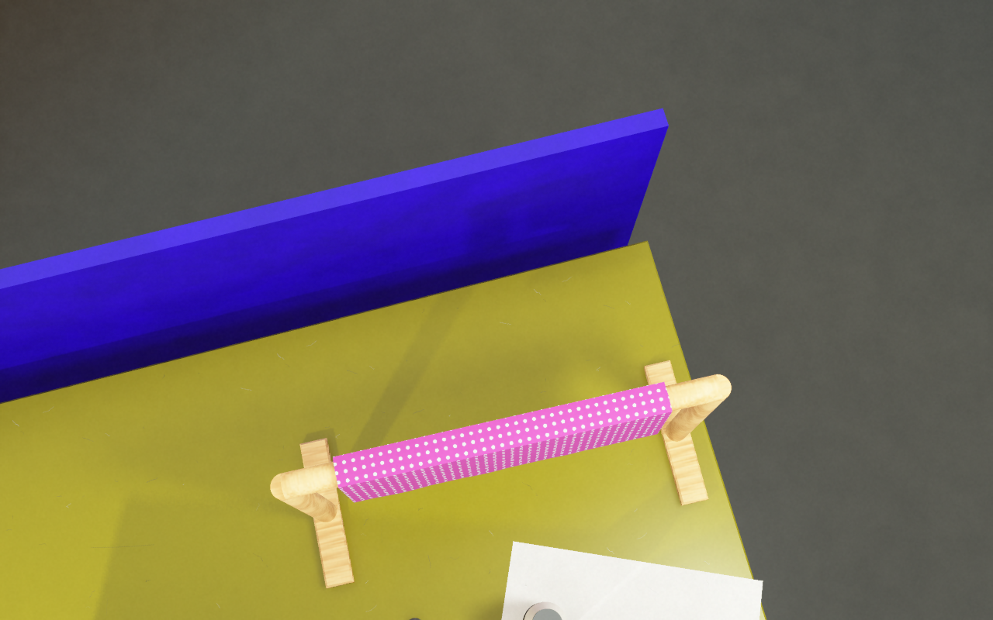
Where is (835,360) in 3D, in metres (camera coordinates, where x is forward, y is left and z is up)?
(2.108, -0.640, -0.096)

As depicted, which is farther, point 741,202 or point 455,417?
point 741,202

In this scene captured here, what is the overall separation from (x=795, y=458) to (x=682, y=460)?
2.968ft

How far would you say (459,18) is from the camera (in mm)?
2302

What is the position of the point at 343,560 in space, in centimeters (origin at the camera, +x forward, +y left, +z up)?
(120.4, 16.5, -27.1)

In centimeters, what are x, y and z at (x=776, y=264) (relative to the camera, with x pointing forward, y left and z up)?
(215.9, -54.3, 8.8)

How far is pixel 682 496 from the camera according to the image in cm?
122.1

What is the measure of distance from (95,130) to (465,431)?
5.092 feet

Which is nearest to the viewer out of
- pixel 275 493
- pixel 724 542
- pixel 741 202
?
pixel 275 493

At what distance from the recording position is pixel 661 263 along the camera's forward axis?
2160mm

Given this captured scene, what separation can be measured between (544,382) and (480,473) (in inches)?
8.91

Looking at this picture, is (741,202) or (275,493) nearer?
(275,493)

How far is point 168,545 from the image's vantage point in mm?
1220

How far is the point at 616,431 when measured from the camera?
3.331ft

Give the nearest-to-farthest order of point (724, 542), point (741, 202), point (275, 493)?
point (275, 493) → point (724, 542) → point (741, 202)

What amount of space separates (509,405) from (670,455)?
188mm

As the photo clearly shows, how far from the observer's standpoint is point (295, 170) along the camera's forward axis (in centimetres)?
221.4

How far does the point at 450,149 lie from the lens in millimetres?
2225

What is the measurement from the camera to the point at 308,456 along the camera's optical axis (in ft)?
4.047

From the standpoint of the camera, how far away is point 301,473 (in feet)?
3.192

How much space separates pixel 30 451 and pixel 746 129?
4.962ft

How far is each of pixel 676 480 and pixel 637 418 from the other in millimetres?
271

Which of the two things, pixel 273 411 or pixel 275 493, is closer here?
pixel 275 493
